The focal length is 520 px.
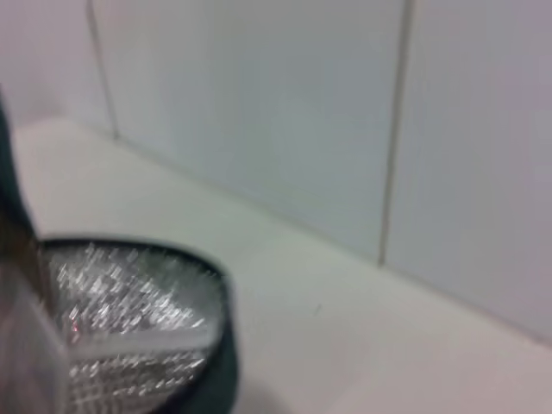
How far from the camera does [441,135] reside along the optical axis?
34.9cm

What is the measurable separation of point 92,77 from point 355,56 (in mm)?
377

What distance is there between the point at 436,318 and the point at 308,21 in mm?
236

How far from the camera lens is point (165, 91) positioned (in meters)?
0.53

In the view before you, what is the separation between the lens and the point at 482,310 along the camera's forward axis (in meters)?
0.38

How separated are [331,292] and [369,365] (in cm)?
7.3

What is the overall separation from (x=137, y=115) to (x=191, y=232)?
7.20 inches

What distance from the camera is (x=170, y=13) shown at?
483 millimetres

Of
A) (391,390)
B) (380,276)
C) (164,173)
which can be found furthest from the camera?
(164,173)

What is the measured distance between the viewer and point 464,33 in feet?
1.03

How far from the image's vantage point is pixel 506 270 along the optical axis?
1.155 ft

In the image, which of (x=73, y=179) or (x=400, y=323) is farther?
(x=73, y=179)

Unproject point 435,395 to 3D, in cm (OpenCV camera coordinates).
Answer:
(9.5, 11.6, 32.7)

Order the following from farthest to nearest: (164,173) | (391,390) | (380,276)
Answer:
(164,173) > (380,276) > (391,390)

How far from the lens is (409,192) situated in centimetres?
38.4

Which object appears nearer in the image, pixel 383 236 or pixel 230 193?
pixel 383 236

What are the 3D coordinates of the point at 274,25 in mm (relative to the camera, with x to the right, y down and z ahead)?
(-5, -142, 407)

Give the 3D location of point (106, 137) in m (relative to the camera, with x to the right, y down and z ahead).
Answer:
(-0.217, -0.088, 0.652)

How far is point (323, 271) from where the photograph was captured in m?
0.43

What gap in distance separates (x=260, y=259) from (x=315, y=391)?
0.14m

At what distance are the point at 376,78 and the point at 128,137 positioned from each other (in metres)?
0.35

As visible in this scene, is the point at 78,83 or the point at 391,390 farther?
the point at 78,83

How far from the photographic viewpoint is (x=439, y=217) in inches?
14.71
